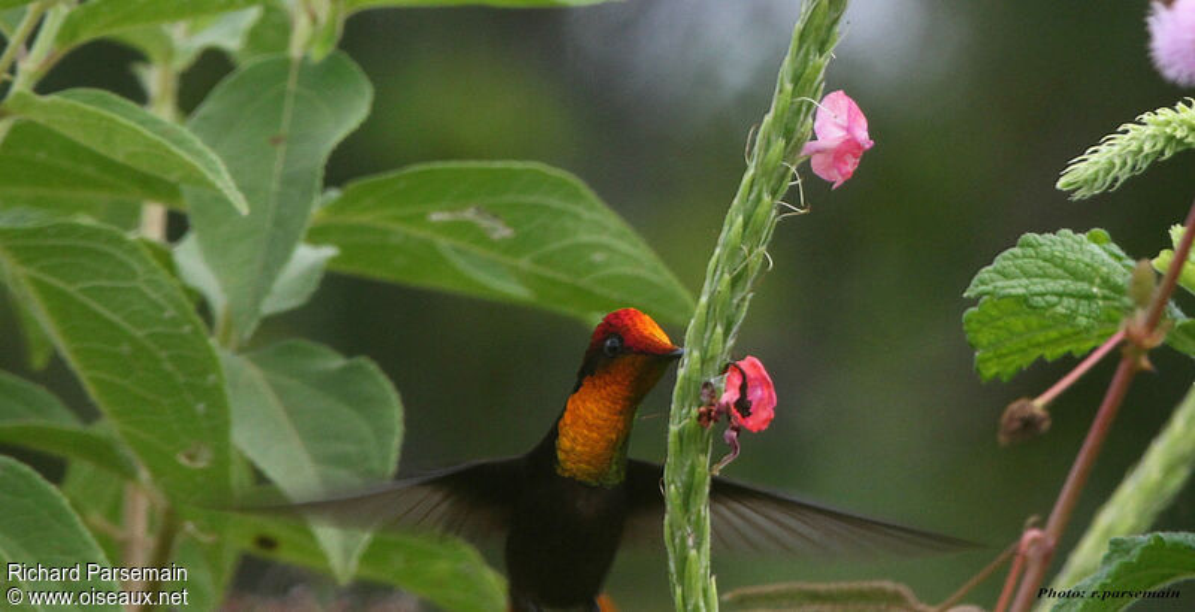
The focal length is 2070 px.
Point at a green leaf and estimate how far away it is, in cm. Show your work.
Location: (499, 238)
Endpoints: (323, 208), (690, 297)
Apparent size = √((690 - 323)² + (297 - 208)²) = 378 px
Physical size ≈ 6.0 cm
Distance = focal length × physical size / apparent size = 2070 × 6.0 / 378 = 32.9 cm
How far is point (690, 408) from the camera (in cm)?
20.7
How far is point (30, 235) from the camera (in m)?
0.30
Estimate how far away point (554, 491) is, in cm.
29.2
